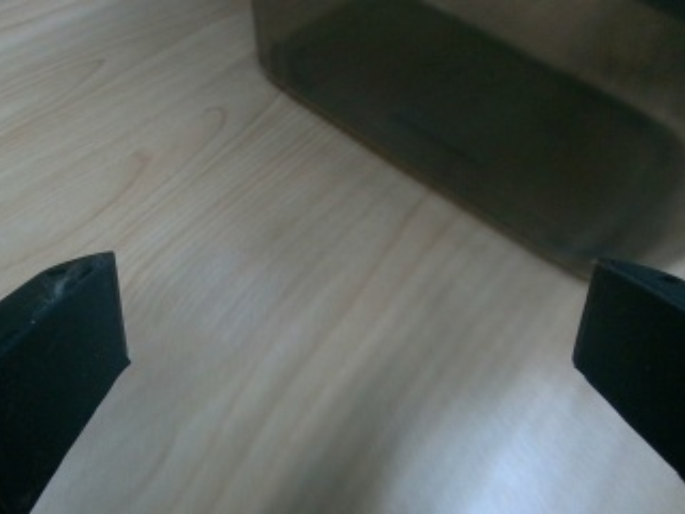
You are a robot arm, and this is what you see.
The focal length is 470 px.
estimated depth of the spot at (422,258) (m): 0.18
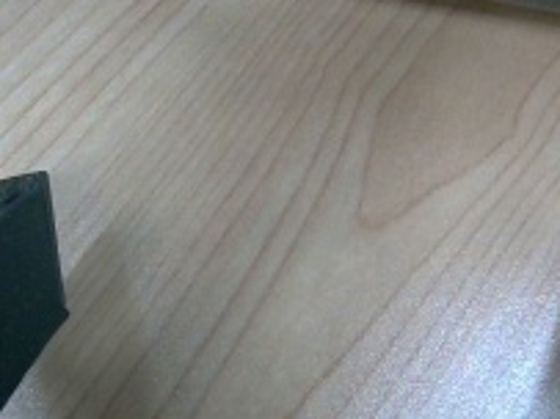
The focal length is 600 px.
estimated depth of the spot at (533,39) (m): 0.12
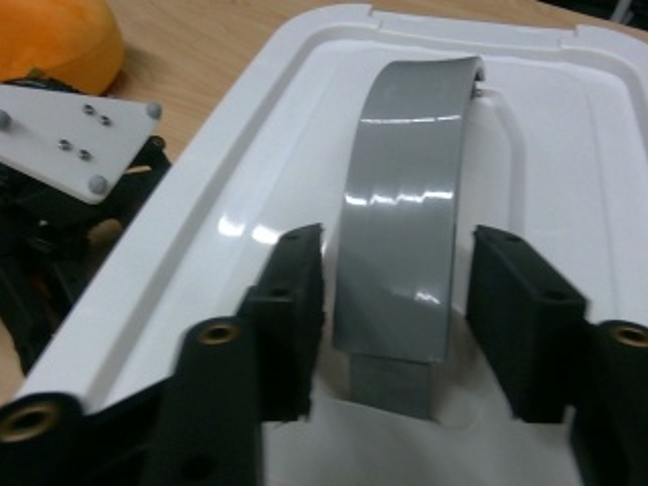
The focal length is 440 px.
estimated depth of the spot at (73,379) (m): 0.11
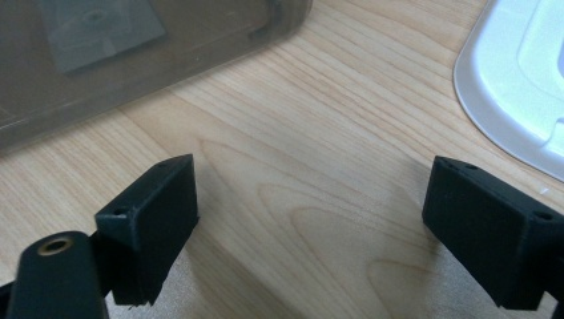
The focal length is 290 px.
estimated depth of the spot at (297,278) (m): 0.09
